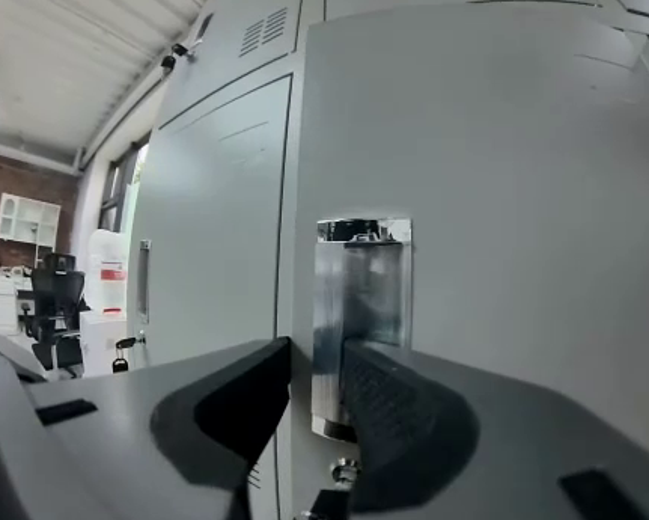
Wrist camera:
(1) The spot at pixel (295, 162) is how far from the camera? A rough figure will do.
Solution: About 15 cm.
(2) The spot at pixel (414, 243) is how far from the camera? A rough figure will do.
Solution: About 12 cm.
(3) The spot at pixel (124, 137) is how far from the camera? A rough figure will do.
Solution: About 184 cm.
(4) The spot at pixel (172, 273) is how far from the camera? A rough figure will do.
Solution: About 21 cm.
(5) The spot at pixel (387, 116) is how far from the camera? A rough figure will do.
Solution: About 12 cm.
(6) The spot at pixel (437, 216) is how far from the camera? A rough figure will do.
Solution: About 11 cm.
